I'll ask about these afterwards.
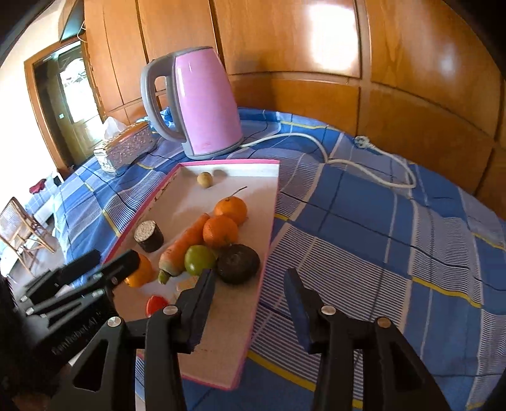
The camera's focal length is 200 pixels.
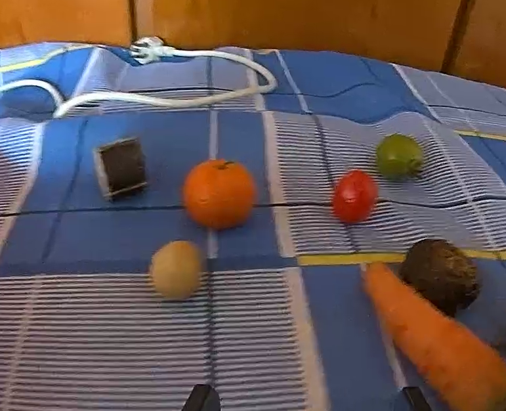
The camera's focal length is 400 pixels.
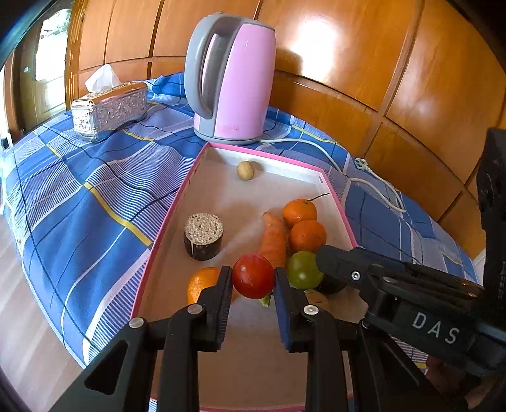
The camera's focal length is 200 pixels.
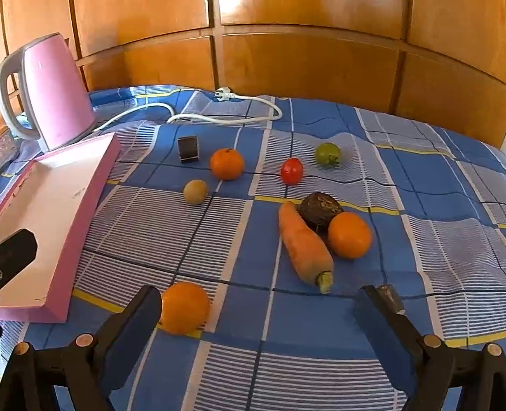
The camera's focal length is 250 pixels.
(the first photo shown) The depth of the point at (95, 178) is 47.4 centimetres.
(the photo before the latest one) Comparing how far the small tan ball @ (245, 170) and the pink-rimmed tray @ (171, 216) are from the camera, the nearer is the pink-rimmed tray.
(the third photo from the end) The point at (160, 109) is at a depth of 28.9 centimetres.
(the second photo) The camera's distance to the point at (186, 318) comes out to 17.3 centimetres.
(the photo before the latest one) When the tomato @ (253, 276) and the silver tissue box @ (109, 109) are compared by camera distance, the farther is the silver tissue box.
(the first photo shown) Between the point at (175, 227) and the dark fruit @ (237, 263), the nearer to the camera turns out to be the dark fruit @ (237, 263).
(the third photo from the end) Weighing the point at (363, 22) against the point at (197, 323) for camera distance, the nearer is the point at (197, 323).
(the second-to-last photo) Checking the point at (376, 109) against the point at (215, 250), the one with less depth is the point at (215, 250).
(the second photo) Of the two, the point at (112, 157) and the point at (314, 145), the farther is the point at (314, 145).
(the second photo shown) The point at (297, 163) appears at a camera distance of 26.3 centimetres.
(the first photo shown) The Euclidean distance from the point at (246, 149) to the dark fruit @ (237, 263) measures 27.6 centimetres.
